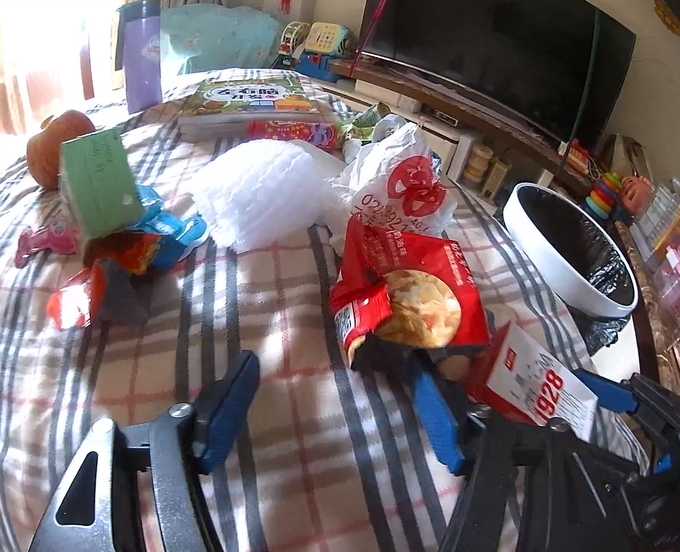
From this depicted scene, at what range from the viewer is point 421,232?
0.154m

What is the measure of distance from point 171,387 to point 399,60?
152.2 centimetres

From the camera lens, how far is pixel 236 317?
0.138 metres

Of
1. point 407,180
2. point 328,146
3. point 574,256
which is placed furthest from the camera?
point 574,256

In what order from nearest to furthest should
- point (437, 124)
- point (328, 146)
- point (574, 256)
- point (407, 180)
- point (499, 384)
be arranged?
point (499, 384) → point (407, 180) → point (328, 146) → point (574, 256) → point (437, 124)

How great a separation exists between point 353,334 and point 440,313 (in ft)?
0.121

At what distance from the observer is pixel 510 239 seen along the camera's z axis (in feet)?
0.738

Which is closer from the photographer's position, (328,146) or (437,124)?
(328,146)

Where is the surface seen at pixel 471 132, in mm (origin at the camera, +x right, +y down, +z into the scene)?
(568, -612, 1040)

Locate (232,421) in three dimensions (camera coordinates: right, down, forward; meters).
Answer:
(-0.034, 0.046, 0.079)

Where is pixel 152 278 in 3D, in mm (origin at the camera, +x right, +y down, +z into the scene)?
(-108, 1, 142)

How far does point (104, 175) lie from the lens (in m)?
0.090

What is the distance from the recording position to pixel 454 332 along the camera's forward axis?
107 millimetres

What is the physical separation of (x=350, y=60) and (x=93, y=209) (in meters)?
1.510

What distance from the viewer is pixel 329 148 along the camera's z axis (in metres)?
0.270

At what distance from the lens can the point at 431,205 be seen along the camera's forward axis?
0.491ft

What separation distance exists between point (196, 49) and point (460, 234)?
1.679m

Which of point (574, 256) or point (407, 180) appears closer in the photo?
point (407, 180)

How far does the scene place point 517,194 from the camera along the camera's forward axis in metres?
0.272

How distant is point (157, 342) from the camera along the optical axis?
0.120m

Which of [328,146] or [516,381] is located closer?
[516,381]

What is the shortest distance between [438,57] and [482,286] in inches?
51.91

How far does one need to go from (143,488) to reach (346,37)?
1.714 metres
